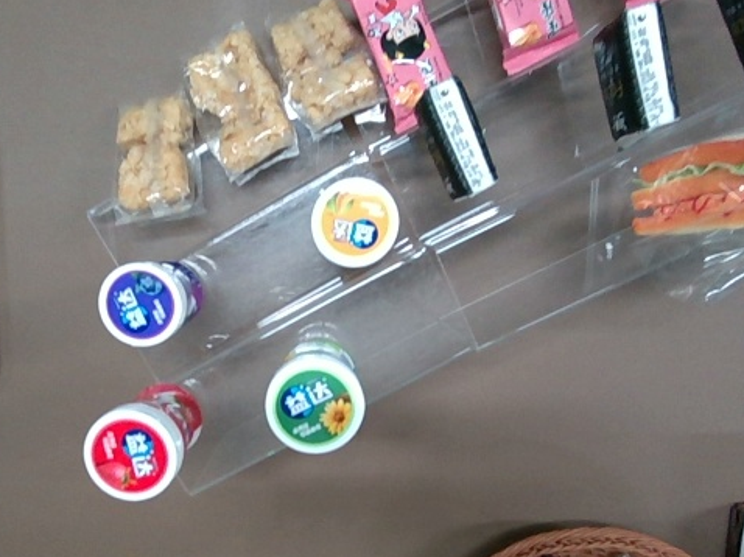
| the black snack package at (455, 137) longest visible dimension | 73 mm |
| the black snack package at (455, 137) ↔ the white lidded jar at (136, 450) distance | 278 mm |
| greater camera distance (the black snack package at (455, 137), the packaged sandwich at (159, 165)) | The packaged sandwich |
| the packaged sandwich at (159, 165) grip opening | 61 mm |
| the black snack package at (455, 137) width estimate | 36 mm |
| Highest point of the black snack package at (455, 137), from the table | 146 mm |
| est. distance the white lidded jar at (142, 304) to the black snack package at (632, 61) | 347 mm |
